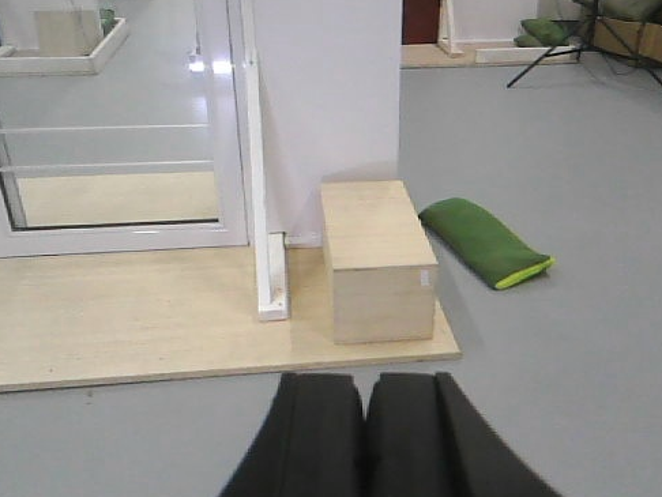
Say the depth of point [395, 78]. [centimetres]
181.2 centimetres
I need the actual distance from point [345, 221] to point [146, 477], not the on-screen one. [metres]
0.738 metres
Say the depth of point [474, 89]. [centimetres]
358.1 centimetres
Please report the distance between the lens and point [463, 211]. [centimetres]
206.6 centimetres
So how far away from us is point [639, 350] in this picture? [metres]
1.565 metres
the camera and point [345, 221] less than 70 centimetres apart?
nope
